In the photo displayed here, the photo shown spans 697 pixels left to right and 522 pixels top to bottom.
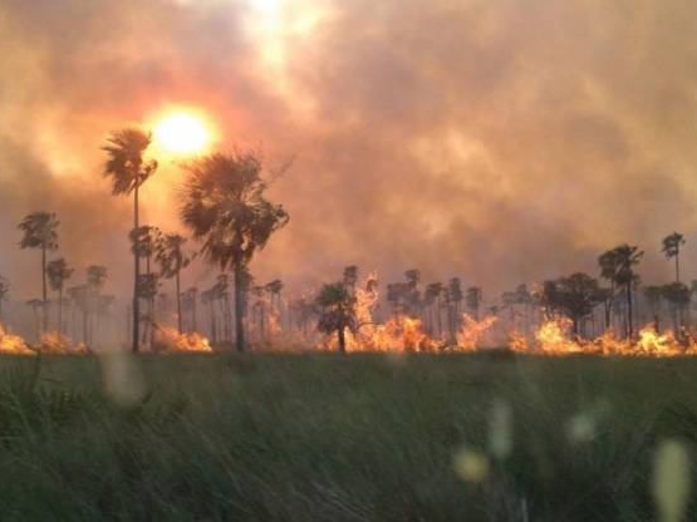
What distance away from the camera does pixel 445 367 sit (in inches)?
540

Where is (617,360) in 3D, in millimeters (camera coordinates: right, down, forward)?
(4990, 1856, 14359)

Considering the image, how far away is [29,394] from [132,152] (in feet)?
128

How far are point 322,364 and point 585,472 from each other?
10.2 metres

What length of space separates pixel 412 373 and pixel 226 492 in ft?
24.6

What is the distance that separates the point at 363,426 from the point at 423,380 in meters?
4.52

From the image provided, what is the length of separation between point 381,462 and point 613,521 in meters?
1.27

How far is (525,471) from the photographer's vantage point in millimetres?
4662

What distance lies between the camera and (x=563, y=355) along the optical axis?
1783cm

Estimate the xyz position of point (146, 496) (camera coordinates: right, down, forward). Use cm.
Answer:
(-116, 135, 433)

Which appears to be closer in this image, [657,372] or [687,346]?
[657,372]

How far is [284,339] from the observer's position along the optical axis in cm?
3878

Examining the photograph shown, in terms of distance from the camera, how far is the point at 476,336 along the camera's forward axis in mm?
35829

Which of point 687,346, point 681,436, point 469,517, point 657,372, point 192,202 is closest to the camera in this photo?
point 469,517

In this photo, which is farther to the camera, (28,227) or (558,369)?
(28,227)

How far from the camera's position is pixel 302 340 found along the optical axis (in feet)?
123

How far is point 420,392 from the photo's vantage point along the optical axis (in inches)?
322

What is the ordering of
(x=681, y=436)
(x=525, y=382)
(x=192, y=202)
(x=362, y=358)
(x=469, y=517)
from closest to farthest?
(x=469, y=517)
(x=681, y=436)
(x=525, y=382)
(x=362, y=358)
(x=192, y=202)

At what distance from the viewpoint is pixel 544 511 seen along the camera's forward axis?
13.5ft

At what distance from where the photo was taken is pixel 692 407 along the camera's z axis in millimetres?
6481

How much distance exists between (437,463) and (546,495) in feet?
2.05

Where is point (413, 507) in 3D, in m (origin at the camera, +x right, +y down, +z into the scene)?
(0.32, 1.21, 3.74)
